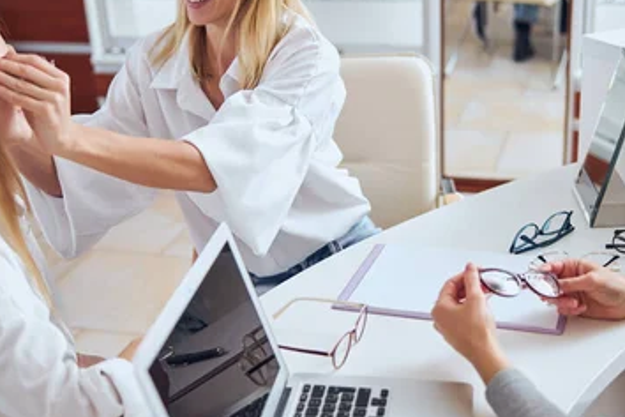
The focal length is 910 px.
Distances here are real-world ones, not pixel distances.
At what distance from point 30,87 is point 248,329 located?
43 centimetres

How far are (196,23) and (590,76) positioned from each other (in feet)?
2.92

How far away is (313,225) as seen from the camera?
1.74 meters

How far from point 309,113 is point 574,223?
0.53 metres

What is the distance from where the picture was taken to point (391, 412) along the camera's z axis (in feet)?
3.72

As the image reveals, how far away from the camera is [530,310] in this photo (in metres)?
1.36

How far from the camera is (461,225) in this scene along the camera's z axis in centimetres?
168

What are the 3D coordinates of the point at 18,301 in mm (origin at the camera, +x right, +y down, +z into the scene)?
(-352, 111, 1112)

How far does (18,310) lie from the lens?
1101 mm

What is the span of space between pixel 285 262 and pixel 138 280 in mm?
1490

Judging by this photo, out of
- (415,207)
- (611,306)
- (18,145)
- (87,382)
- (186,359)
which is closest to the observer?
(186,359)

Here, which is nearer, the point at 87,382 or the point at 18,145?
the point at 87,382

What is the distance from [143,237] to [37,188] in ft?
5.87

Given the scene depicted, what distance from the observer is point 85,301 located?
3003 mm

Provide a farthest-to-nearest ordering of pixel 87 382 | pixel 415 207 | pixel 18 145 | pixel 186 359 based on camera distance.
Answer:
1. pixel 415 207
2. pixel 18 145
3. pixel 87 382
4. pixel 186 359

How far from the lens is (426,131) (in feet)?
6.54

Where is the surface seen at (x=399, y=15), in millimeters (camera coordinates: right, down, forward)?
(367, -811, 3790)

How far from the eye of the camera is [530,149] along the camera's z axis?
400 centimetres

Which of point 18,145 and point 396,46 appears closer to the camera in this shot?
point 18,145

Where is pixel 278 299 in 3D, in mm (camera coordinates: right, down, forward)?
(-54, 143, 1437)

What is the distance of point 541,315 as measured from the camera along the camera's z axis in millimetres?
1343

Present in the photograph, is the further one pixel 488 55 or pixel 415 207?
pixel 488 55

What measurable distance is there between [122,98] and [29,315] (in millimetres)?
772
